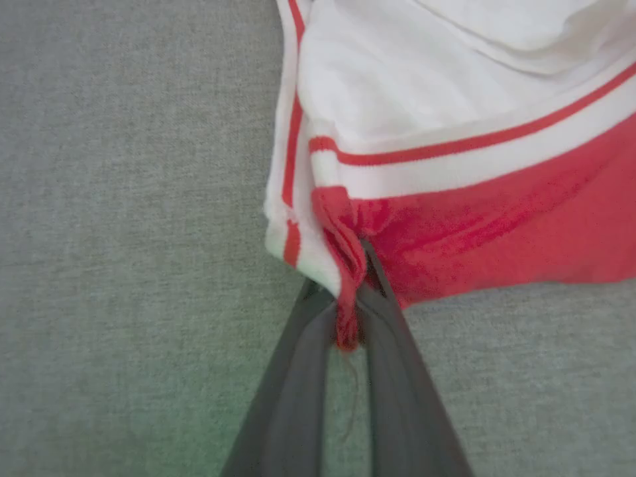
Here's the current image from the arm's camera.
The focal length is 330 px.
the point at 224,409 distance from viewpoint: 10.0 cm
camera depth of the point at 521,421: 8.9 cm
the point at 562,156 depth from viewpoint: 9.9 cm
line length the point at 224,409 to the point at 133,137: 10.1 cm
